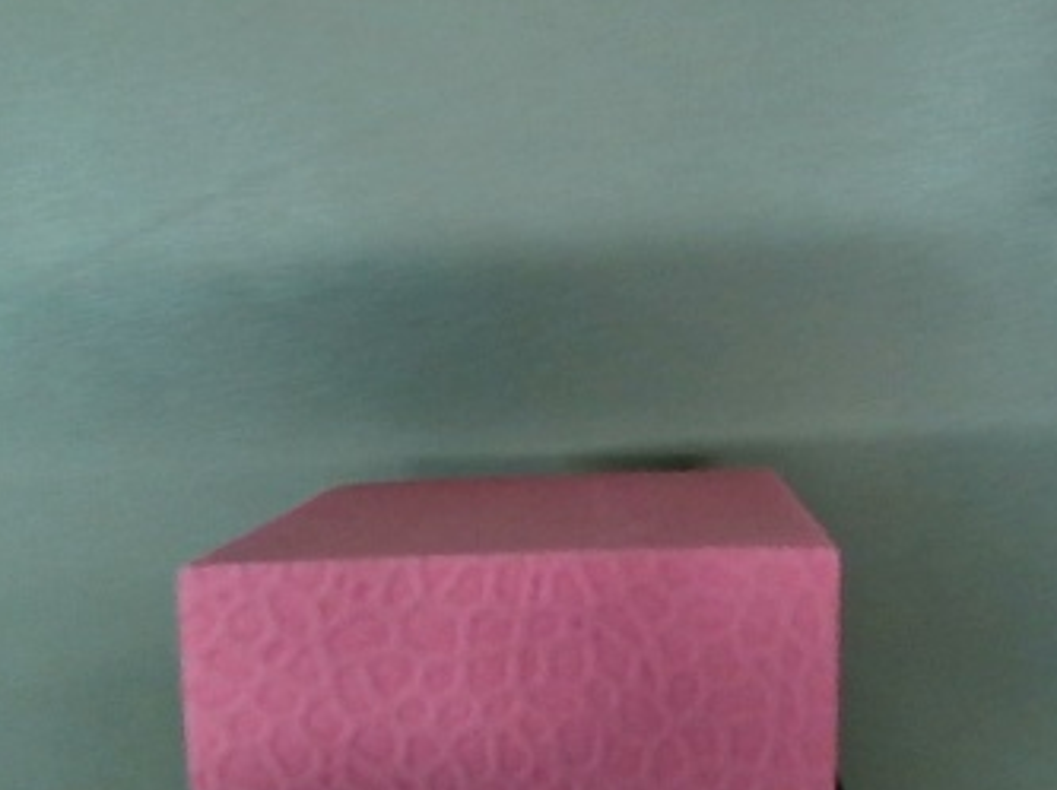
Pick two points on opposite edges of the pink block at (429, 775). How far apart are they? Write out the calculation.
Physical size ≈ 5.9 cm
Endpoints: (192, 775), (833, 775)
Size in the image = 833 - 192 = 641 px
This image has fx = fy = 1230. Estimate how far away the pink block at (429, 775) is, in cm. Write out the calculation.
Distance from the camera = focal length · physical size / size in the image = 1230 · 5.9 / 641 = 11.3 cm
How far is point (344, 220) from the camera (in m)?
0.207
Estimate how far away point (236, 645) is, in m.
0.111
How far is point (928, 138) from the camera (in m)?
0.186
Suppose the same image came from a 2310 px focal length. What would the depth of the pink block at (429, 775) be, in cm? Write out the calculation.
Distance from the camera = focal length · physical size / size in the image = 2310 · 5.9 / 641 = 21.3 cm
